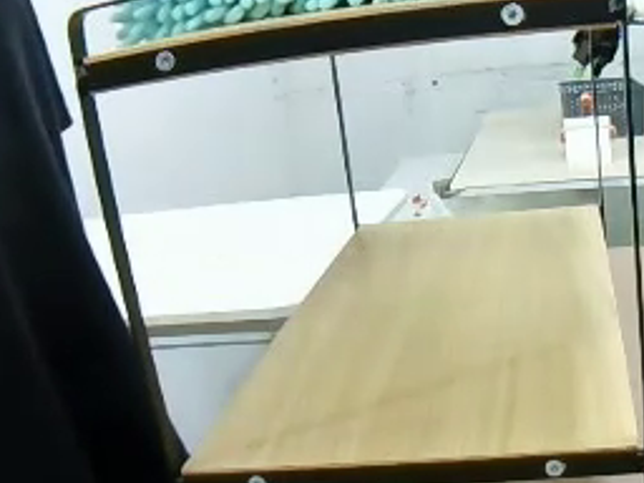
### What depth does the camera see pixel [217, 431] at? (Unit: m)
0.42

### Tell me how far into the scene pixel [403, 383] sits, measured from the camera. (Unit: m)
0.44

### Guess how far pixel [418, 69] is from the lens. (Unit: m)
3.60

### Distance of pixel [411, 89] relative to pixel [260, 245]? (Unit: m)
2.34

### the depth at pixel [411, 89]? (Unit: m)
3.62

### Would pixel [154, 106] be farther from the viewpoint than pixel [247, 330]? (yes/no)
yes

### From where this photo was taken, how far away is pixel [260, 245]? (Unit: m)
1.41

